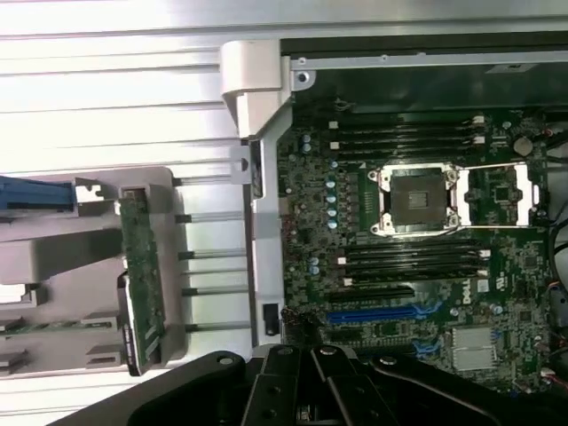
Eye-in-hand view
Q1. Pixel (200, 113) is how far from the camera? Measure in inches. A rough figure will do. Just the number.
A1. 15

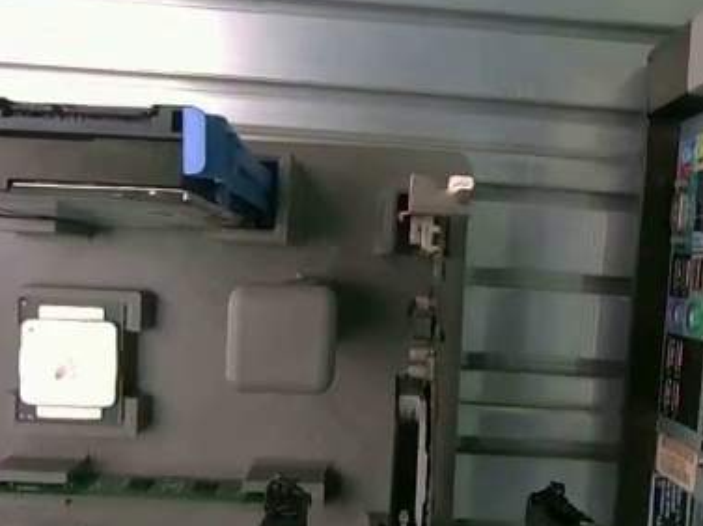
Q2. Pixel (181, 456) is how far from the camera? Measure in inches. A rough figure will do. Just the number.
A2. 13

